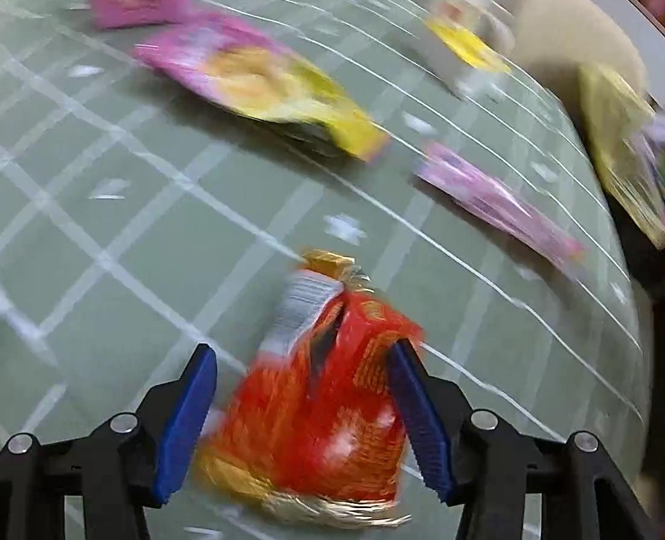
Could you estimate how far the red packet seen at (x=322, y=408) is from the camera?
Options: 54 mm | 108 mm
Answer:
108 mm
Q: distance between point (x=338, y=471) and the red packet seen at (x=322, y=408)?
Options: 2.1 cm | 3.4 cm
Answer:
2.1 cm
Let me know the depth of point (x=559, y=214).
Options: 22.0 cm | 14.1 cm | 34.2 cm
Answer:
22.0 cm
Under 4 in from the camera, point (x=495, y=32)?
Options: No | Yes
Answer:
No
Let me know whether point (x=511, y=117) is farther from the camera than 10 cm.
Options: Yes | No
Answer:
Yes
